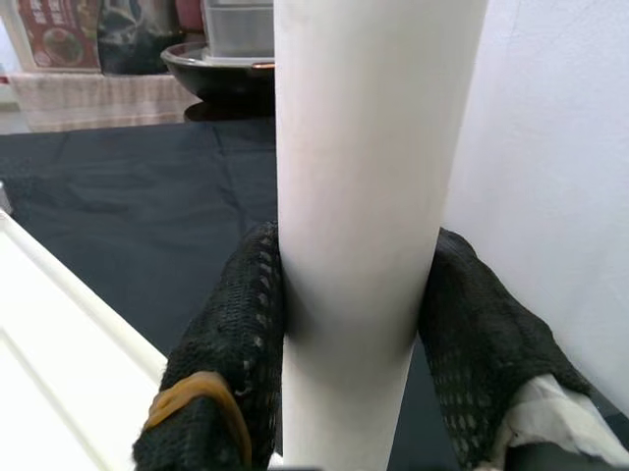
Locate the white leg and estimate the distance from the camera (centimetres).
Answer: (369, 177), 6.3 cm
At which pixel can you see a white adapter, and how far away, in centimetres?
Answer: Not in the image.
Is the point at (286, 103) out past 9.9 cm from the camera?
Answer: No.
